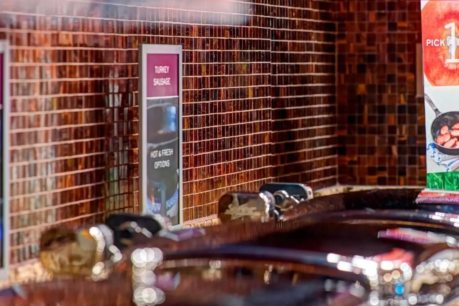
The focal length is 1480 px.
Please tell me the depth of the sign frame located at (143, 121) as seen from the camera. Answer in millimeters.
2502mm.

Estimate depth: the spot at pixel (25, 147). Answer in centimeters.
233.0cm.

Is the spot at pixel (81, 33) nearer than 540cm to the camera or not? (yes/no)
Yes.

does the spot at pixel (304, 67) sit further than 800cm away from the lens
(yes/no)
No.

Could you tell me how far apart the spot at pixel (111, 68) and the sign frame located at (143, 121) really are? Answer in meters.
0.107m.

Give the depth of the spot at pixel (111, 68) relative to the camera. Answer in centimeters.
251.3cm.

